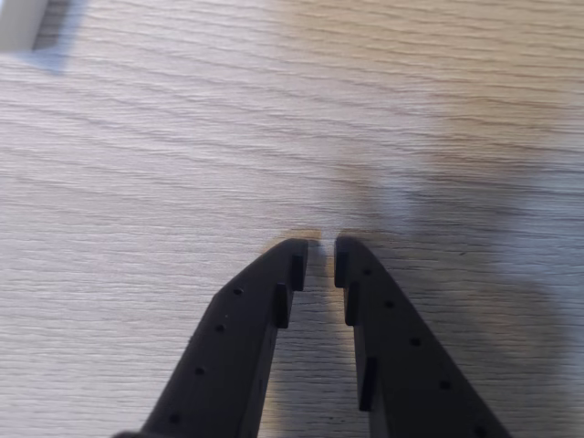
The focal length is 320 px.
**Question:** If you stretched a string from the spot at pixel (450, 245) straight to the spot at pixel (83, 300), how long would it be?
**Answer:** approx 5 inches

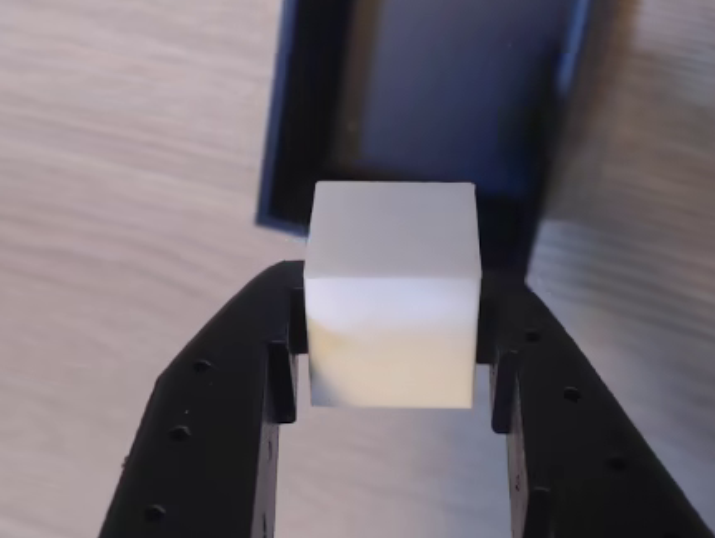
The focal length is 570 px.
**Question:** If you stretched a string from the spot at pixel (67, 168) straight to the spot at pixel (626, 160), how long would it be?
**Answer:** approx 8 inches

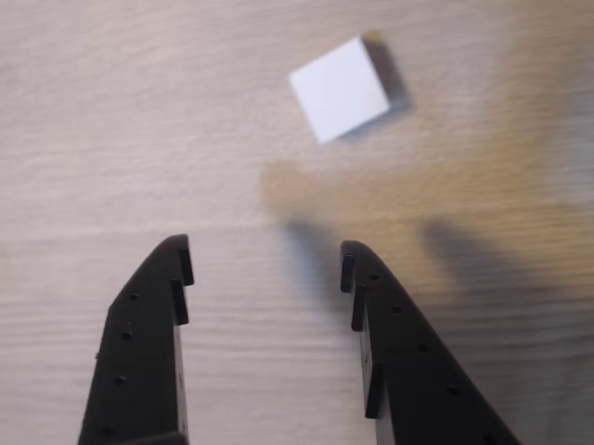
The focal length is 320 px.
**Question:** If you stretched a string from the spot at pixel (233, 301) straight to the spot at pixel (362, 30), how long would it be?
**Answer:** approx 6 inches

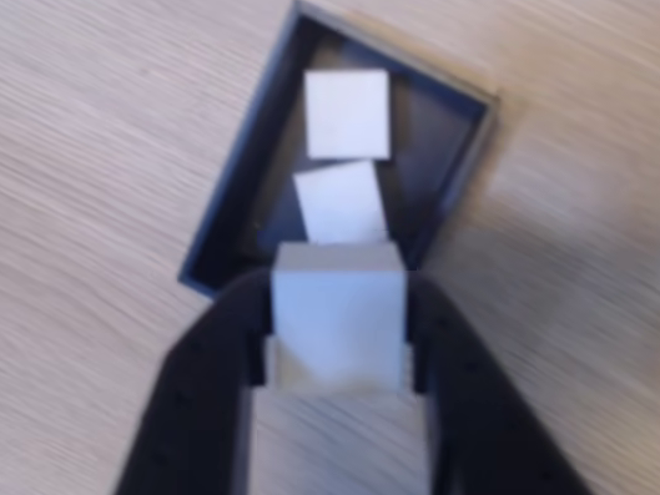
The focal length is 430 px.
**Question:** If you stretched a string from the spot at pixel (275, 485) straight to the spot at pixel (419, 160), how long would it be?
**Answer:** approx 7 inches

